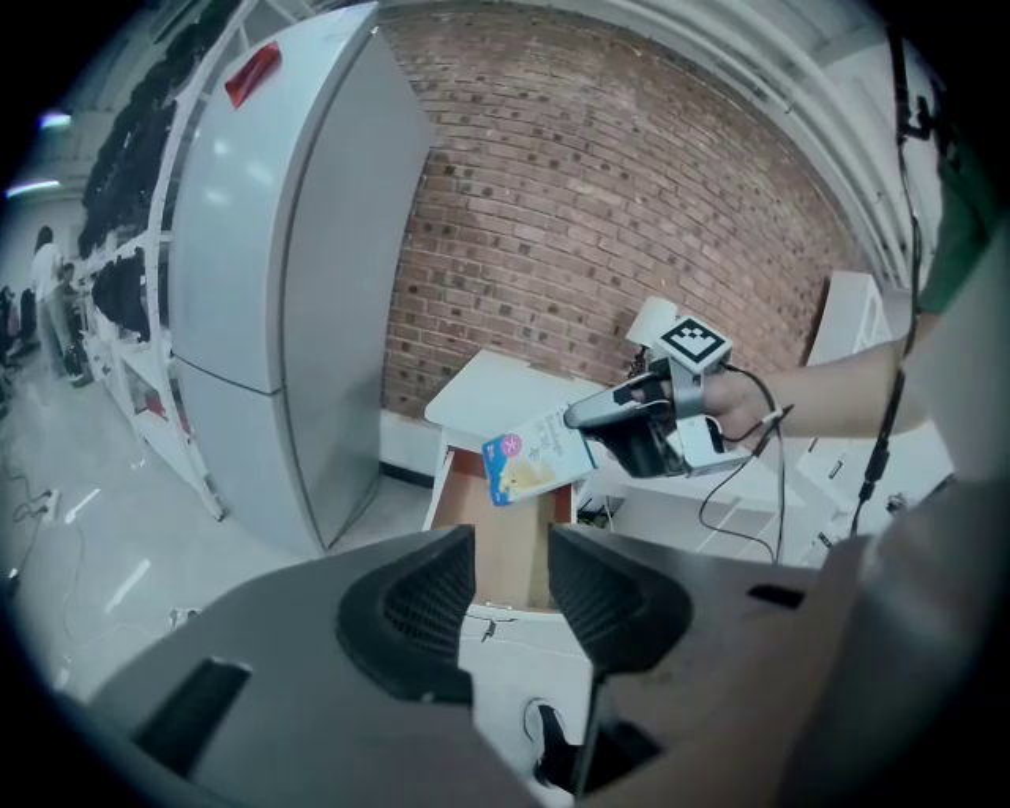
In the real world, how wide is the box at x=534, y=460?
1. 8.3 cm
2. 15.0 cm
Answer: 1. 8.3 cm
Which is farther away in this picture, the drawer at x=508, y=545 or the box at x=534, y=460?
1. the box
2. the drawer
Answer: 2. the drawer
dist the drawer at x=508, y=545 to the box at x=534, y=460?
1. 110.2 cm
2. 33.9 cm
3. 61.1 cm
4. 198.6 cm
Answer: 2. 33.9 cm
